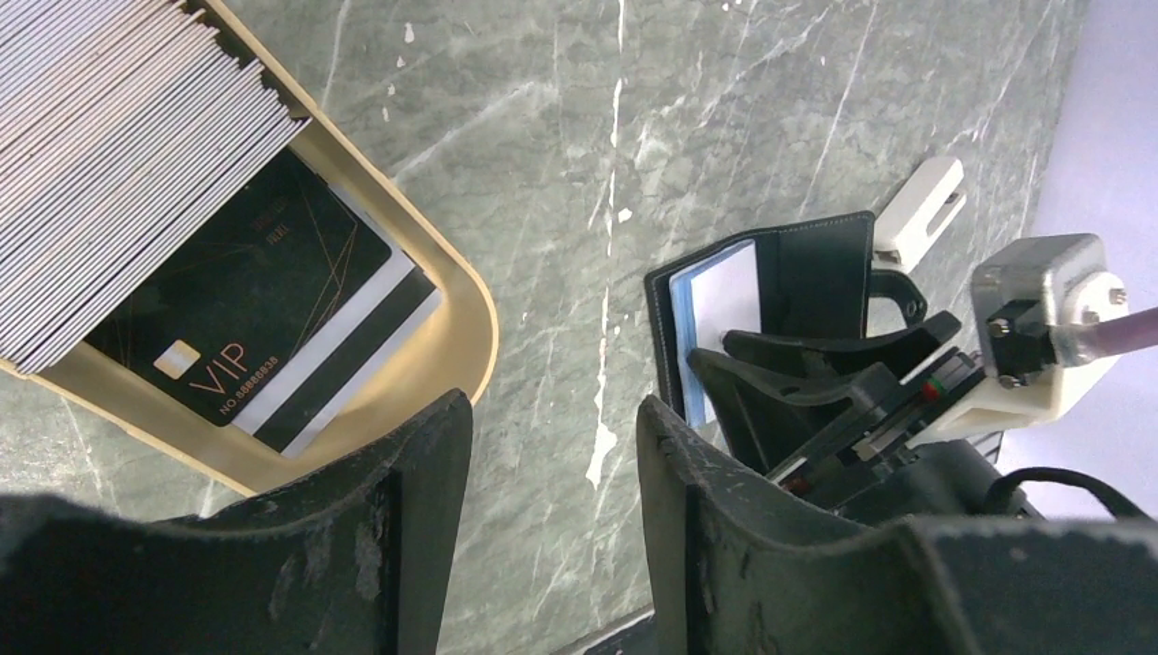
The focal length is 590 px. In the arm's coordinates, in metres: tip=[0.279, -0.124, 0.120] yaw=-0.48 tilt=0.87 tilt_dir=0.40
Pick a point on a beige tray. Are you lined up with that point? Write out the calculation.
Beige tray: pixel (444, 360)
Going straight down, the gripper lands at: (401, 318)
Offset right in the image ≈ 0.013 m
Offset up in the image ≈ -0.018 m
Image right, in the arm's axes = (cos(yaw), sin(yaw)) = (cos(-0.48), sin(-0.48)) = (0.887, -0.462)
Image up, in the arm's axes = (-sin(yaw), cos(yaw)) = (0.462, 0.887)
Move = offset right × image right + offset up × image up = 0.013 × (0.887, -0.462) + (-0.018) × (0.462, 0.887) = (0.003, -0.022) m
Target = tip + move = (0.279, -0.124) + (0.003, -0.022) = (0.282, -0.146) m
Length of the move = √(0.003² + (-0.022)²) = 0.022 m
Lined up (within 0.02 m)? 0.022 ≥ 0.02, so no
